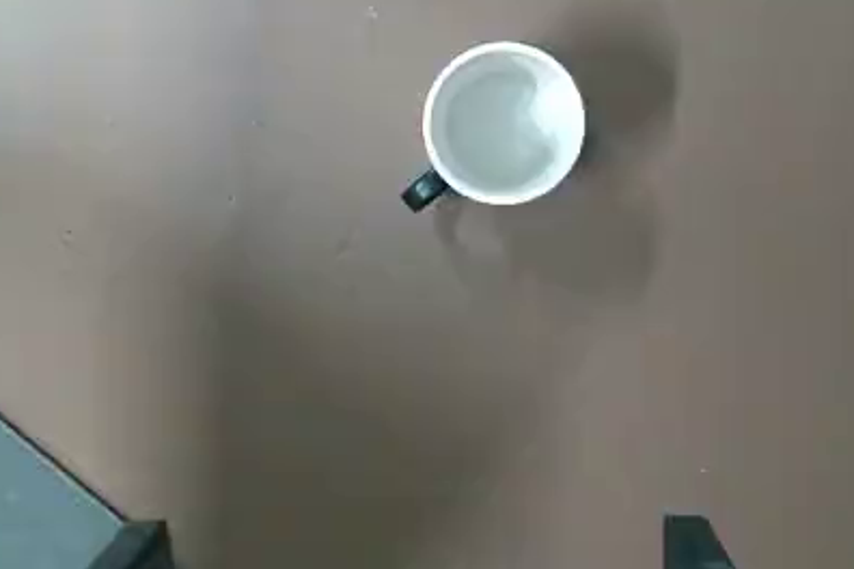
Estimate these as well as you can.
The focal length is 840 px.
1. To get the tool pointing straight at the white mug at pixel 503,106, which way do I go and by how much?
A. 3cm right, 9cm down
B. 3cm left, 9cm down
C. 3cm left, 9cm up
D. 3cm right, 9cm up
D.
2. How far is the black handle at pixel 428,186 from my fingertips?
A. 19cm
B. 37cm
B.
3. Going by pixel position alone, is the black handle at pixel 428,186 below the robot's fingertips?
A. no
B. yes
A.
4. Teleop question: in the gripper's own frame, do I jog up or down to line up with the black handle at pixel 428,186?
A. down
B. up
B.
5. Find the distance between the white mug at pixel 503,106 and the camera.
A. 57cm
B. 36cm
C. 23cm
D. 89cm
A.
